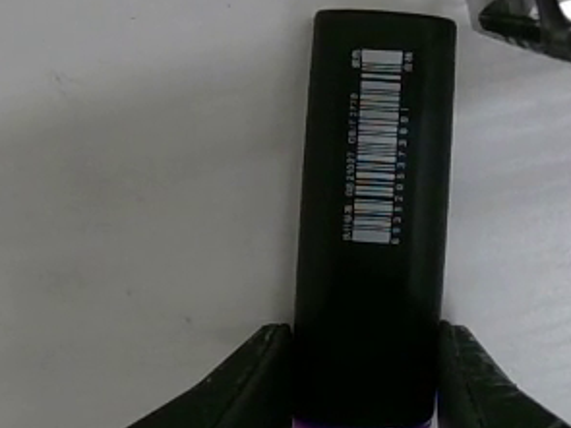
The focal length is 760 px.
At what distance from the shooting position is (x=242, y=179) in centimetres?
14.4

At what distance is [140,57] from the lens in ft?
0.463

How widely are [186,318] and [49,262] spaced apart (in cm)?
2.8

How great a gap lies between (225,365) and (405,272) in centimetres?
3.4

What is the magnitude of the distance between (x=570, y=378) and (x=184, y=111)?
0.298 ft

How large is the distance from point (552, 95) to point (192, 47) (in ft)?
0.212

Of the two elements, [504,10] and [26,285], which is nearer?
[504,10]

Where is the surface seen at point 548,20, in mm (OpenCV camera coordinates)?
(46, -34, 129)

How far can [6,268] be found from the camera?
6.11 inches

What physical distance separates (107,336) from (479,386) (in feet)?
0.268

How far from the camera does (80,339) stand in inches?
6.18

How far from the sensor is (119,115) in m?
0.144

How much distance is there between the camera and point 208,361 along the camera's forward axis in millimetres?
154

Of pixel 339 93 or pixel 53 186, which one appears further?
pixel 53 186

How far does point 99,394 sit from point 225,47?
0.075 meters

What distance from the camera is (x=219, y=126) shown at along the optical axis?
0.466 feet

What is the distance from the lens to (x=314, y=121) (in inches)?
5.06

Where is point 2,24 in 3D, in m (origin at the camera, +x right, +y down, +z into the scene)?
(-0.049, -0.033, 0.143)

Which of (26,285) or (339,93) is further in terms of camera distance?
(26,285)

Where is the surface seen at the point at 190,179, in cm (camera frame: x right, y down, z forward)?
(-1.7, -0.6, 14.5)

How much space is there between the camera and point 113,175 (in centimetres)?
14.7
